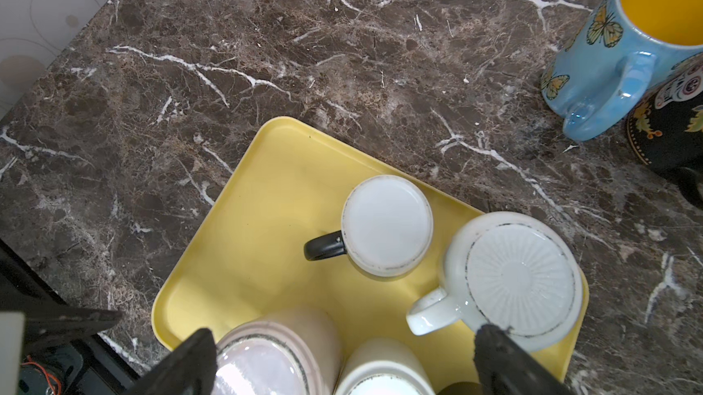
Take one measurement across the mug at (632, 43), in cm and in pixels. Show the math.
Physical span ≈ 8.3 cm
Edges: (600, 3), (662, 81)
Span in pixels = √((662 − 600)² + (81 − 3)²) = 100 px
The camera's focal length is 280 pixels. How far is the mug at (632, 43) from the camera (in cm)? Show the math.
Depth = focal length × physical span / span in pixels = 280 × 8.3 / 100 = 23.2 cm
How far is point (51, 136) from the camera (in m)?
0.389
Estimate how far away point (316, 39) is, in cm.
38.7
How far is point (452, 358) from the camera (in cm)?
26.3
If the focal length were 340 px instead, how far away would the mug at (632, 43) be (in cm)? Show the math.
Depth = focal length × physical span / span in pixels = 340 × 8.3 / 100 = 28.2 cm
